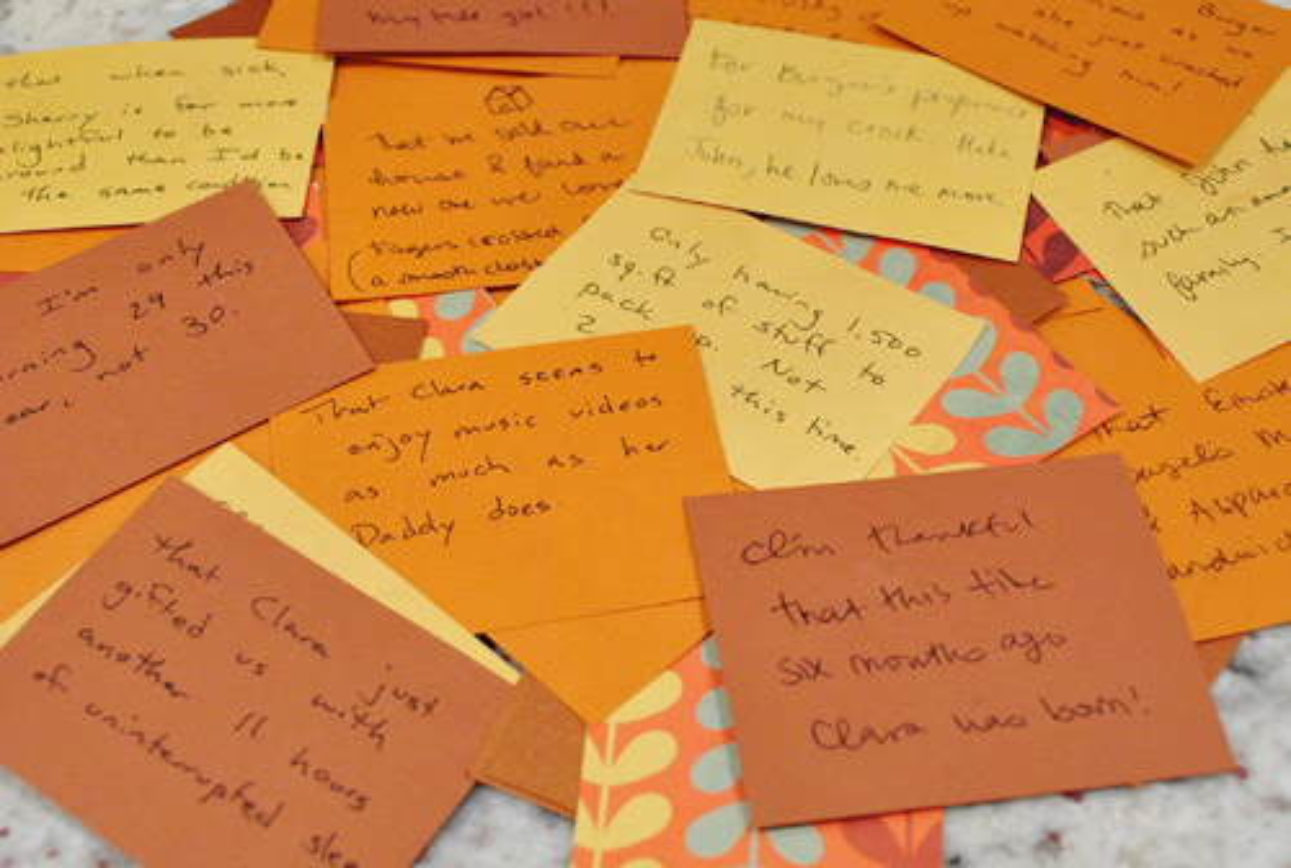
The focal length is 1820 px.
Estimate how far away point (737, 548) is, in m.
0.402
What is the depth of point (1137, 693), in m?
0.385
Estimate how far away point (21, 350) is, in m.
0.432
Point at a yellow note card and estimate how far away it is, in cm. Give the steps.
Position in the image: (755, 331)
Endpoints: (548, 259), (930, 393)
Size in the image = √((930 − 548)² + (393 − 259)²) = 405 px
Actual size ≈ 9.8 cm
Distance = focal length × actual size / size in the image = 1820 × 9.8 / 405 = 44.0 cm
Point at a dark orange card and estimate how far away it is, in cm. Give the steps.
Position in the image: (951, 641)
Endpoints: (713, 626), (1194, 652)
Size in the image = √((1194 − 713)² + (652 − 626)²) = 482 px
Actual size ≈ 10.3 cm
Distance = focal length × actual size / size in the image = 1820 × 10.3 / 482 = 38.9 cm
